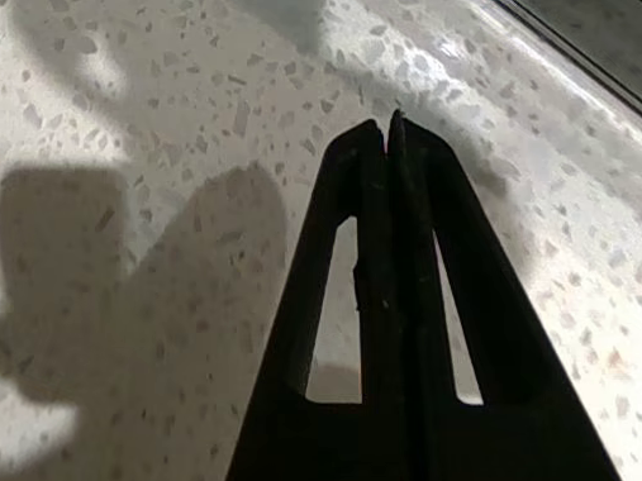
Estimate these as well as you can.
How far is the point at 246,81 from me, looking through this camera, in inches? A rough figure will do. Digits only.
7
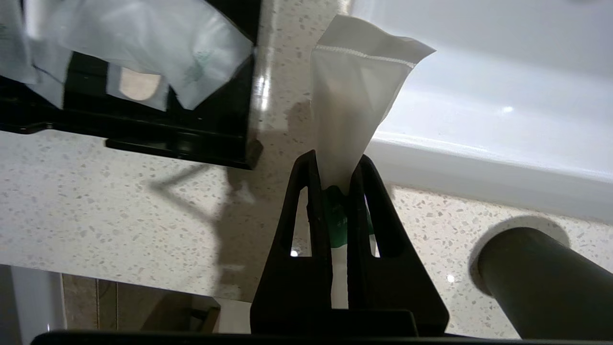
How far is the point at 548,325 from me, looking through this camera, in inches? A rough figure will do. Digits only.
7
